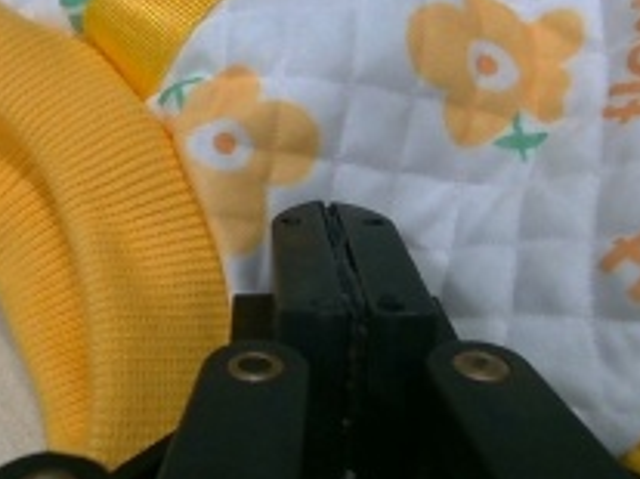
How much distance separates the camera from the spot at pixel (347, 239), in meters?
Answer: 0.086 metres, roughly.
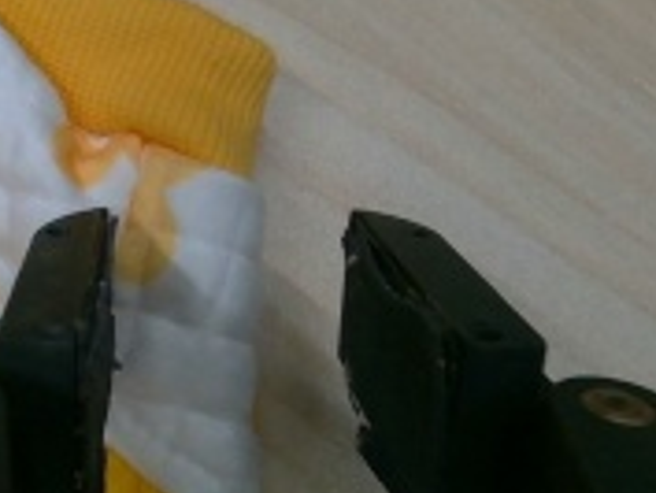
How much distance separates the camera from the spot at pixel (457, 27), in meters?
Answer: 0.143 metres, roughly.
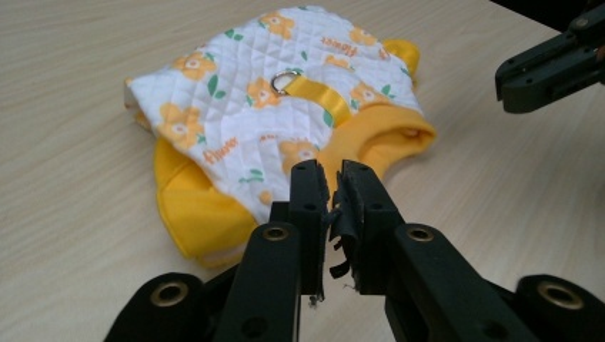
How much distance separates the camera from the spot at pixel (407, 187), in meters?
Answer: 0.214 metres, roughly.
